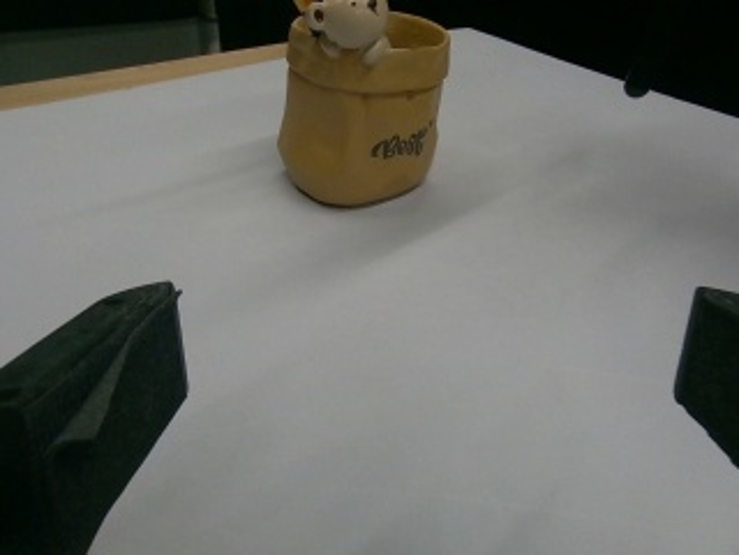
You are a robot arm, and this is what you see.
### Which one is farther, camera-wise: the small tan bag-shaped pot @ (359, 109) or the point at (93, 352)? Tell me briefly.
The small tan bag-shaped pot @ (359, 109), it's more distant.

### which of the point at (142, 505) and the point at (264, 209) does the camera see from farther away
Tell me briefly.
The point at (264, 209), by depth.

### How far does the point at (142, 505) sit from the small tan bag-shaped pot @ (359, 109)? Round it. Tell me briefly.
I'd say 17 cm.

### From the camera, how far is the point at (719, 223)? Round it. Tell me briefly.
It's 28 cm away.

